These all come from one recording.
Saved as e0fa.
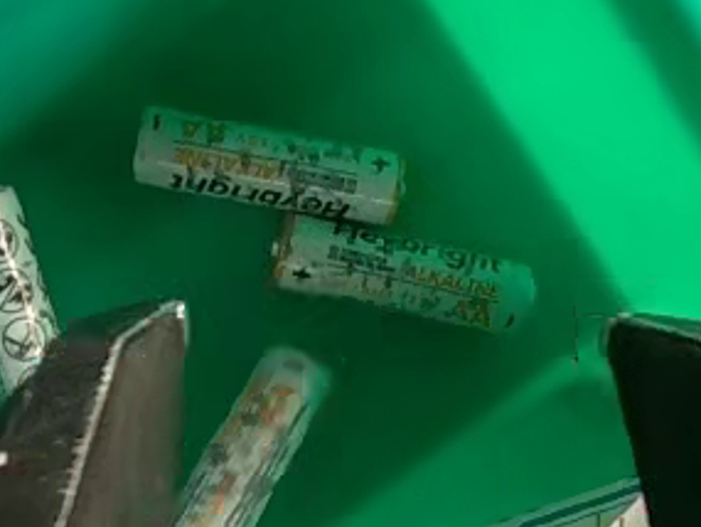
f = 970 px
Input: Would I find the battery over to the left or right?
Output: left
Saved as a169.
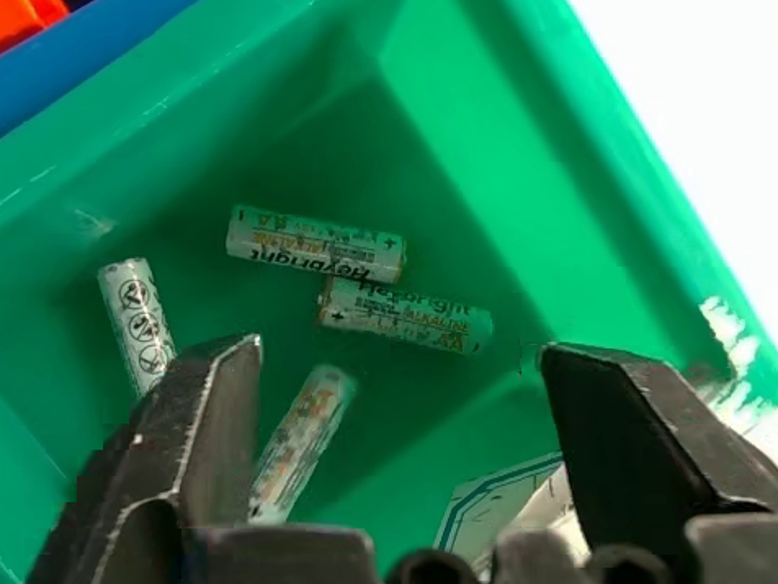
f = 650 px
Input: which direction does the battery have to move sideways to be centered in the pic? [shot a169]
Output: right
